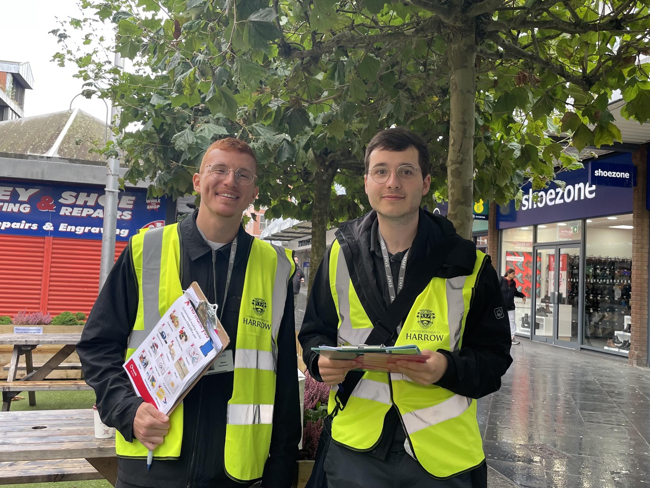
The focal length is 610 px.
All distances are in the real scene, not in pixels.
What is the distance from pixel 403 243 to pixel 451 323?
0.39 m

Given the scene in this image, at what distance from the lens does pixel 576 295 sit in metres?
15.9

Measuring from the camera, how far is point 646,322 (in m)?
13.2

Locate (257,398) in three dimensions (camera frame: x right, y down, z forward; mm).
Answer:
(-264, 602, 2368)

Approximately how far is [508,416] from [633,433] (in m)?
1.51

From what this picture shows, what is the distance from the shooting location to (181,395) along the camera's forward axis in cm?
213

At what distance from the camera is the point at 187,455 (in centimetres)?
224

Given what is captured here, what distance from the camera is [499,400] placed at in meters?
9.22

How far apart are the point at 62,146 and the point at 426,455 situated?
49.2 ft

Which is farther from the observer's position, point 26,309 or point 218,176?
point 26,309

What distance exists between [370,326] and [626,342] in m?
13.8

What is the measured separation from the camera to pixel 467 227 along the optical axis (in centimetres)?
347

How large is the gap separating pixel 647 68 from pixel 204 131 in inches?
147

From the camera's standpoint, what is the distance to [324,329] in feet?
8.23

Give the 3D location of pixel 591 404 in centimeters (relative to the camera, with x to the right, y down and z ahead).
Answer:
(400, 241, 905)

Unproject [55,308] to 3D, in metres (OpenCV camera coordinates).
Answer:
(-6.42, 1.55, 14.60)

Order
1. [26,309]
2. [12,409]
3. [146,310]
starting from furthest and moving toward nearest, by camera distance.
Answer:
[26,309]
[12,409]
[146,310]

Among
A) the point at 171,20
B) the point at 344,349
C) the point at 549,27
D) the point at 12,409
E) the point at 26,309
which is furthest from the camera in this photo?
the point at 26,309

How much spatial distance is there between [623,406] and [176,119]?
296 inches

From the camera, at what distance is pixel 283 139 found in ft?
19.6

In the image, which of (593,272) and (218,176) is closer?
(218,176)

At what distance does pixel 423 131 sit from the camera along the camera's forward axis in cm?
528

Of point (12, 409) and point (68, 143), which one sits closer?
point (12, 409)
